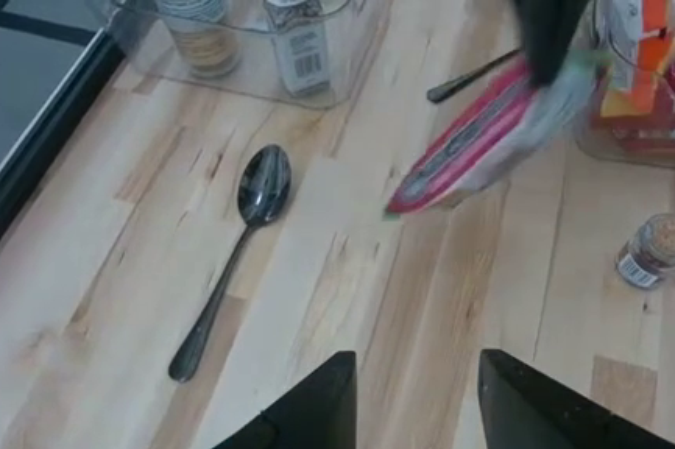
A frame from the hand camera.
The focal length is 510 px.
**Question:** Going 520 mm along the direction the fingers point: short of the spoon still?
**Answer:** no

**Question:** How much do the fingers need to go left or right to get in line with the spoon? Use a full sentence.
**Answer:** Measured left/right from the fingertips, the spoon sits 130 mm left.

